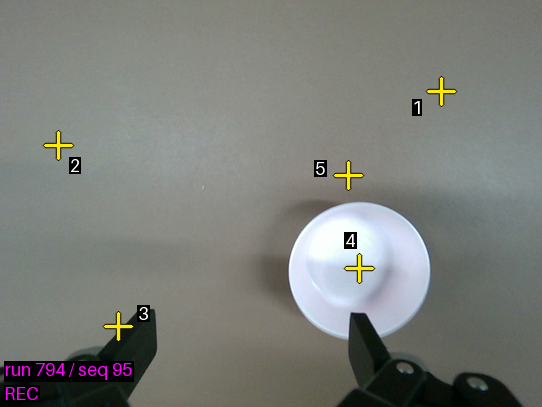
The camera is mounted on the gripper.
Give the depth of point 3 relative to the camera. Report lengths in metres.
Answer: approx. 0.341 meters
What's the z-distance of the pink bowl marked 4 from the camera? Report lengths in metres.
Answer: approx. 0.316 meters
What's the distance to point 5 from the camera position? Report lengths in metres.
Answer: approx. 0.320 meters
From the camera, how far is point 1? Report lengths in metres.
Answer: approx. 0.309 meters
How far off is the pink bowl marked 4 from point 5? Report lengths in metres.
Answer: approx. 0.091 meters
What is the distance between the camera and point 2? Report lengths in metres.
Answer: approx. 0.326 meters
